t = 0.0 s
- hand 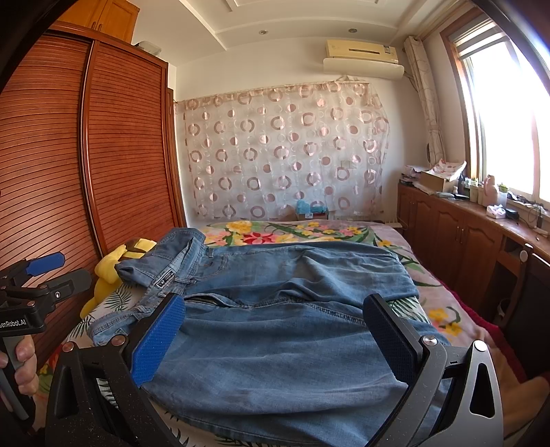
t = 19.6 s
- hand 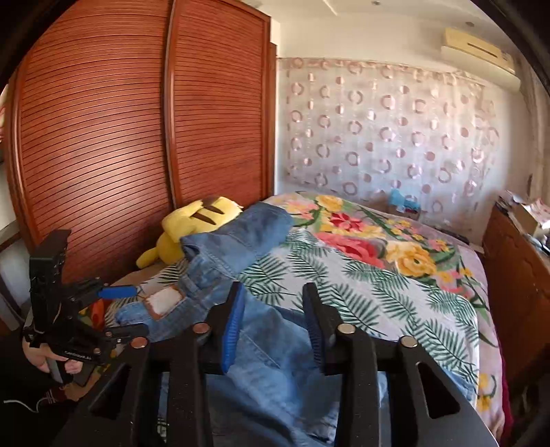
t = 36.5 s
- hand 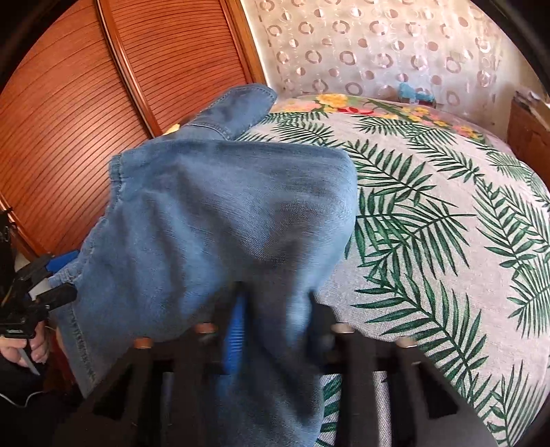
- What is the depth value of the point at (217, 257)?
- About 0.149 m.
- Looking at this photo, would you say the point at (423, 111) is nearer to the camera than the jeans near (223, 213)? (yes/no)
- No.
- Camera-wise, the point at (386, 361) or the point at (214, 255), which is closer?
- The point at (386, 361).
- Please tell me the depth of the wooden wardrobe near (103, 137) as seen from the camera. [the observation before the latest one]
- About 0.570 m.
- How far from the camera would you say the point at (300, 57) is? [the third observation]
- About 1.407 m.
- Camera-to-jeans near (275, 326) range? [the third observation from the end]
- About 0.214 m.
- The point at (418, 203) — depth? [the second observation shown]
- About 1.594 m.
